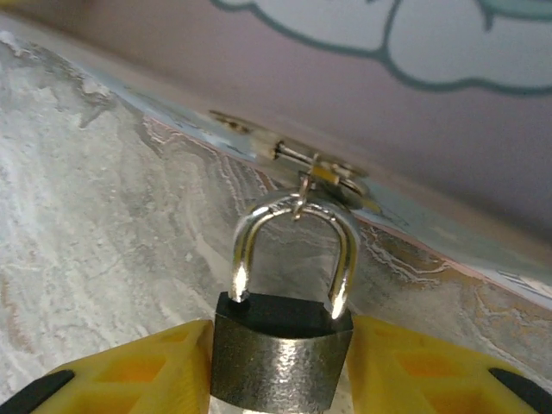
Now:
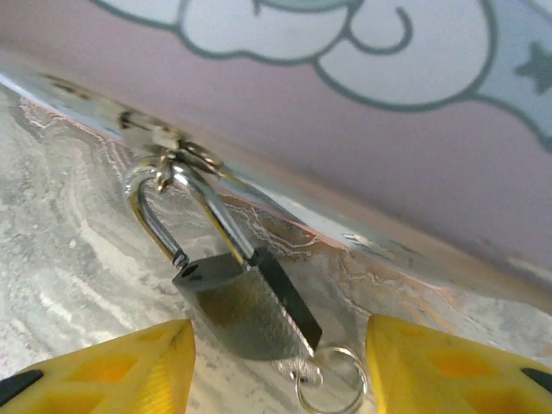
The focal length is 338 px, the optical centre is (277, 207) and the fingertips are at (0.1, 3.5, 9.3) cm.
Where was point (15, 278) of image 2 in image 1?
[139, 286]
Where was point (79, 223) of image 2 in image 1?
[195, 237]
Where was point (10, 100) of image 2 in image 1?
[136, 118]
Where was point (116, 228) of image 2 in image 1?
[229, 243]
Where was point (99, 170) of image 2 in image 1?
[213, 184]
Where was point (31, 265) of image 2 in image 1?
[152, 275]
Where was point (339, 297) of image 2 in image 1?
[474, 335]
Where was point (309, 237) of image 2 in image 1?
[437, 263]
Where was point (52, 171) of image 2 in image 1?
[170, 185]
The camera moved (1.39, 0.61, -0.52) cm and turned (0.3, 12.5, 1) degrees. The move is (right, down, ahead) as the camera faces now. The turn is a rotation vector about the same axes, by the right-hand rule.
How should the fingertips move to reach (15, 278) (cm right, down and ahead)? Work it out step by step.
In image 1: (139, 286)
Lens distortion: small, but the point shifts too little to triangulate reliably
Depth ≈ 11.0 cm
Right of the camera = (x − centre x) × depth / focal length = (15 − 277) × 11.0 / 338 = -8.5 cm
Down from the camera = (y − centre y) × depth / focal length = (278 − 207) × 11.0 / 338 = 2.3 cm
Offset = (right, down, depth) − fingertips = (-8.5, 2.3, 11.0) − (0.1, 3.5, 9.3) = (-8.6, -1.2, 1.7) cm
Is that point where the fingertips would close? no
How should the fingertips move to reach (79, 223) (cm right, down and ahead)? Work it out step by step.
In image 1: (195, 237)
Lens distortion: small
Without the rotation = (195, 237) rotated by (-0.3, -12.5, -1) degrees = (112, 244)
Parallax in x = 112 − 79 = 33 px
Pixels from centre = 112 − 277 = -165 px
Depth = (focal length × move right − pixels from centre × move ahead) / parallax = (338 × 1.39 − (-165) × (-0.52)) / 33 = (469.82 − 85.8) / 33 = 384.02 / 33 = 11.6 cm
Right of the camera = (x − centre x) × depth / focal length = (79 − 277) × 11.6 / 338 = -6.8 cm
Down from the camera = (y − centre y) × depth / focal length = (223 − 207) × 11.6 / 338 = 0.5 cm
Offset = (right, down, depth) − fingertips = (-6.8, 0.5, 11.6) − (0.1, 3.5, 9.3) = (-6.9, -3.0, 2.3) cm
Is that point where the fingertips would close? no
